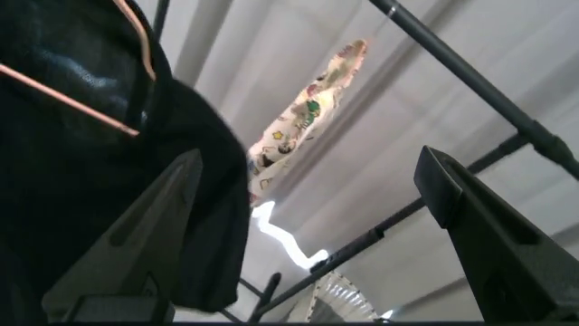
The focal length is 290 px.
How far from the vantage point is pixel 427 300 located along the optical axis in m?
1.254

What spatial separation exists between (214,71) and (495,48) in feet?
3.056

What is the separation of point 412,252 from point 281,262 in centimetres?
57.2

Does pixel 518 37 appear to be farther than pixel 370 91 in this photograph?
No

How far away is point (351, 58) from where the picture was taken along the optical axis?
1.807 ft

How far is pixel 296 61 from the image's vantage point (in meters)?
1.014

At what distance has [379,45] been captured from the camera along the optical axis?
0.880 metres

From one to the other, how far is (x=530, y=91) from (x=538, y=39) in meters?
0.134

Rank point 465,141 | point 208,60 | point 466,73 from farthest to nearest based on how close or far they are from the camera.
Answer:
point 208,60, point 465,141, point 466,73

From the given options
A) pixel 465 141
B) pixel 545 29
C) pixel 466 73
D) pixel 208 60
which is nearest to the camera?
pixel 466 73

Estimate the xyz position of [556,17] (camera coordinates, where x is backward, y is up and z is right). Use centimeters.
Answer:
(-69.9, 34.8, 66.0)

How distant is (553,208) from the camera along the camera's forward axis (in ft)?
2.886

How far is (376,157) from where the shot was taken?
1.046 meters

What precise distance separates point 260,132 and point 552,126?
946mm

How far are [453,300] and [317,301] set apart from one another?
612 millimetres

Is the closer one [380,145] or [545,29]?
[545,29]

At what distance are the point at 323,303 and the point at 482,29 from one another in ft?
3.205

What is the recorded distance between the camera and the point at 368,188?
1117 mm

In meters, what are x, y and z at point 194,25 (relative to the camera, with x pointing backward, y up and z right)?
(-1.089, 0.506, -0.338)

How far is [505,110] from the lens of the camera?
0.485 meters

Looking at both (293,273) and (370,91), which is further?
(293,273)

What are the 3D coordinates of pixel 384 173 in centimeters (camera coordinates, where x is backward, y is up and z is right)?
(-106.3, -4.2, 36.0)

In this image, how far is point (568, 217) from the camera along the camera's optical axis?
2.867ft
